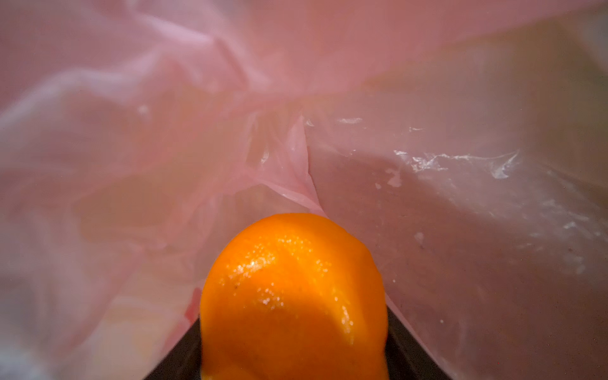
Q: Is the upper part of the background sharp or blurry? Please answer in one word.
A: Blurry
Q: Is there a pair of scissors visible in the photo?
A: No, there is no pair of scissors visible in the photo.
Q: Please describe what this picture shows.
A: The picture shows a rounded, glossy orange object resembling a fruit at the bottom, between dark gripper fingers, against a thin, wrinkled, translucent pink plastic material.
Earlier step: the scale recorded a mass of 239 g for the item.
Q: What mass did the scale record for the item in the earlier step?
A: The scale recorded a mass of 239 g.
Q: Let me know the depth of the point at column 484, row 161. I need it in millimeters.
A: around 151 millimetres
